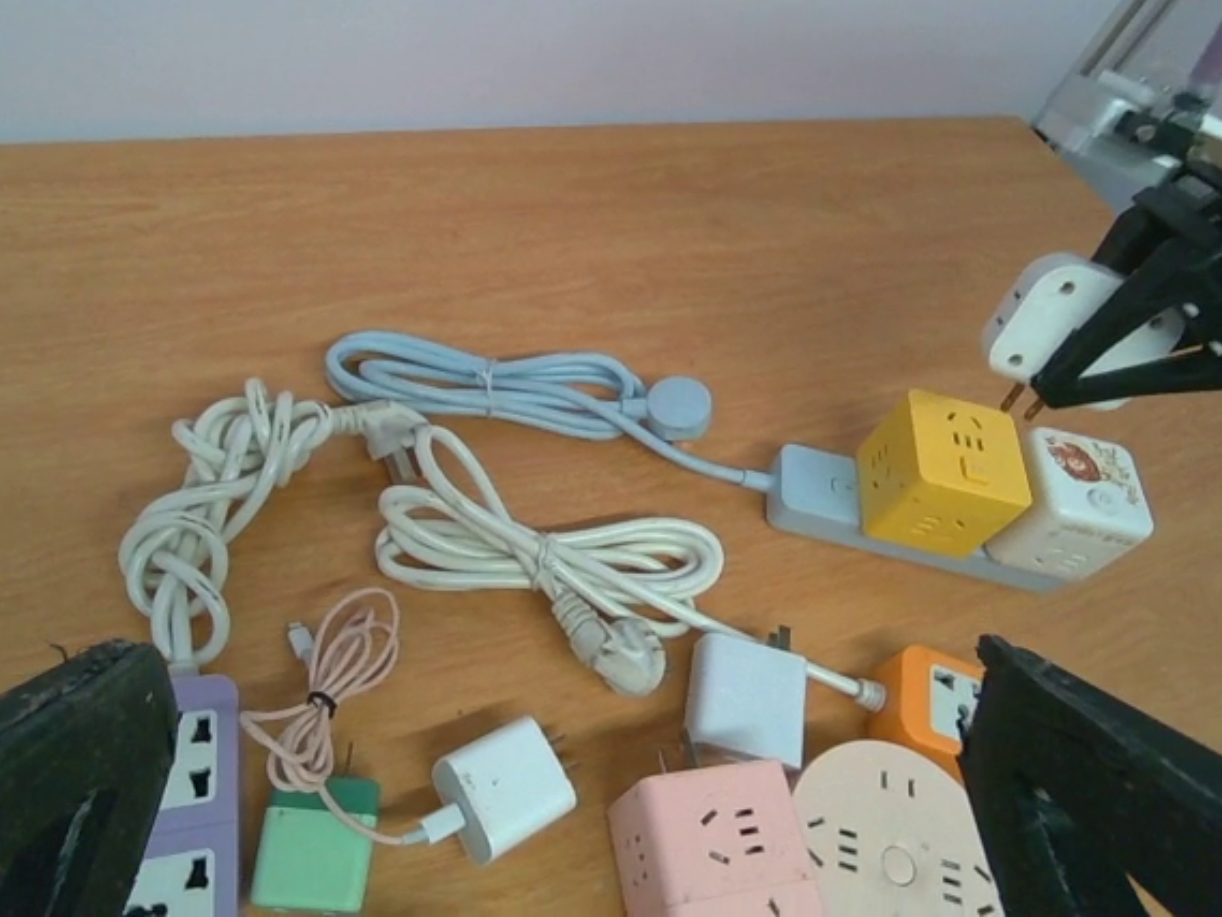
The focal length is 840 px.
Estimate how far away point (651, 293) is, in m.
0.563
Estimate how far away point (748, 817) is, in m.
0.313
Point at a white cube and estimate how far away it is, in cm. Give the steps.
Location: (1087, 518)
Endpoints: (1056, 574), (1100, 442)
Span in the image = √((1100 - 1056)² + (574 - 442)²) = 139 px
Real span ≈ 7.2 cm
Depth = focal length × real span / span in the image = 840 × 7.2 / 139 = 43.5 cm
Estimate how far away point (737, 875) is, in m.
0.300
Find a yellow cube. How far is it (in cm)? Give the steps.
Location: (939, 467)
Endpoints: (856, 453), (1029, 497)
Span in the image = √((1029 - 856)² + (497 - 453)²) = 179 px
Real span ≈ 8.7 cm
Depth = focal length × real span / span in the image = 840 × 8.7 / 179 = 40.8 cm
